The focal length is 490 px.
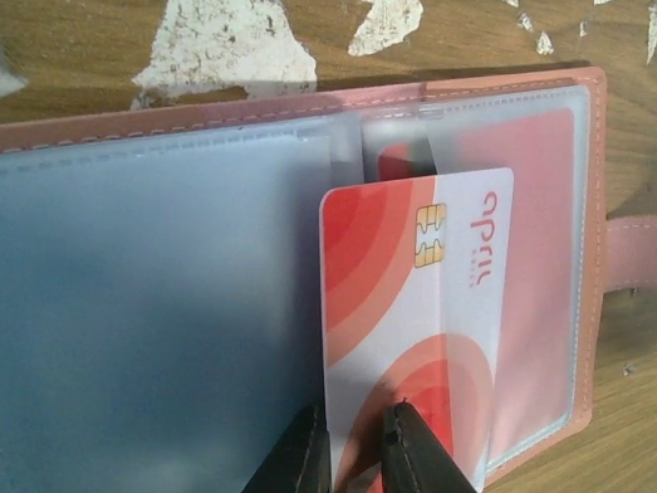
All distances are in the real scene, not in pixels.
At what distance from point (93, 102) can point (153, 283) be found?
0.027 m

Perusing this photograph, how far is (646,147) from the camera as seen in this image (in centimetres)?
14.0

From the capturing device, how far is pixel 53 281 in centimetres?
6.6

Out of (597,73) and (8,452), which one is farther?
(597,73)

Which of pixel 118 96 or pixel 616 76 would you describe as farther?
pixel 616 76

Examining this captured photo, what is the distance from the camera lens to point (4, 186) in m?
0.062

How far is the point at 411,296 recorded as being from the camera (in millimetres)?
88

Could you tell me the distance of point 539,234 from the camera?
115 mm

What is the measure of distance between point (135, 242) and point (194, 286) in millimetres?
11

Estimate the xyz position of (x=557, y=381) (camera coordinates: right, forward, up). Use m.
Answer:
(0.064, 0.133, -0.038)

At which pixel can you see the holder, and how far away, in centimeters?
(593, 205), 12.8 centimeters

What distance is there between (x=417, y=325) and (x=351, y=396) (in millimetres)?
18

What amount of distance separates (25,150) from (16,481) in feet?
0.147

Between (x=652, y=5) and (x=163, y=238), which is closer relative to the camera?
(x=163, y=238)

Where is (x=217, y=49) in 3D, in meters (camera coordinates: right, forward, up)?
(-0.017, 0.078, 0.031)

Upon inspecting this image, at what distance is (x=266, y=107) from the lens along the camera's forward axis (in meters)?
0.082

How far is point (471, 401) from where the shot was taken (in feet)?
0.351

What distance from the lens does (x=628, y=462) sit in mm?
175
